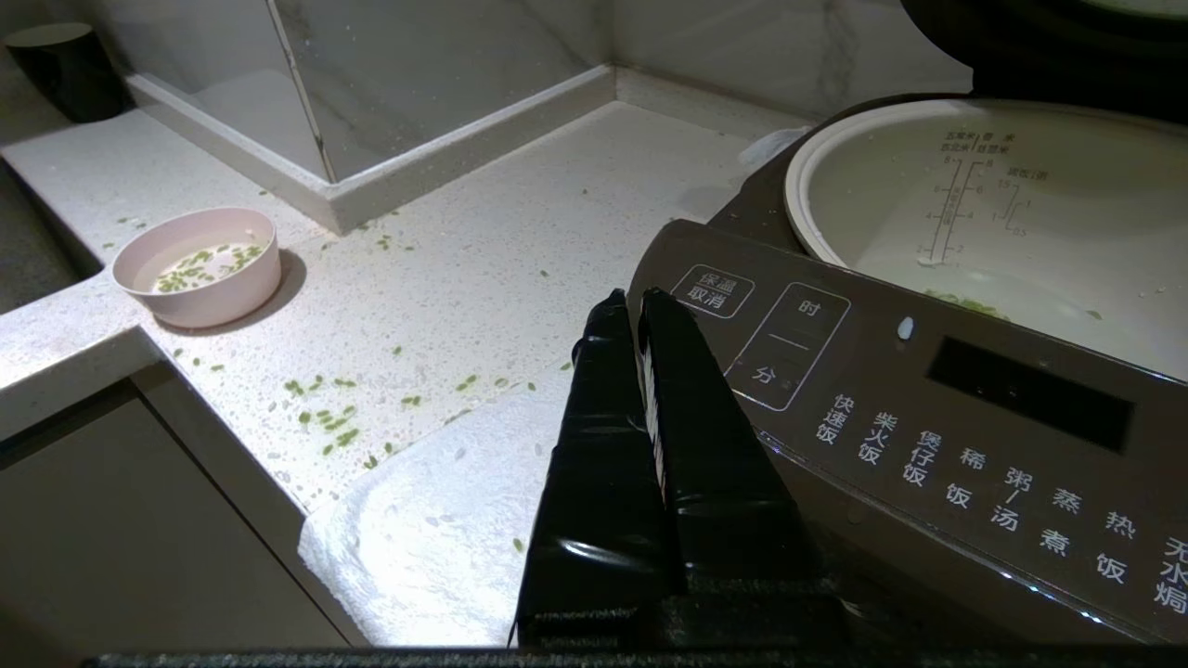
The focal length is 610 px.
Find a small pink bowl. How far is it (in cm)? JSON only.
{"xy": [208, 304], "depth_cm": 45.6}
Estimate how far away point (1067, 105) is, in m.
0.327
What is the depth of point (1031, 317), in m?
0.365
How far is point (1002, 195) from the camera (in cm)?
36.7
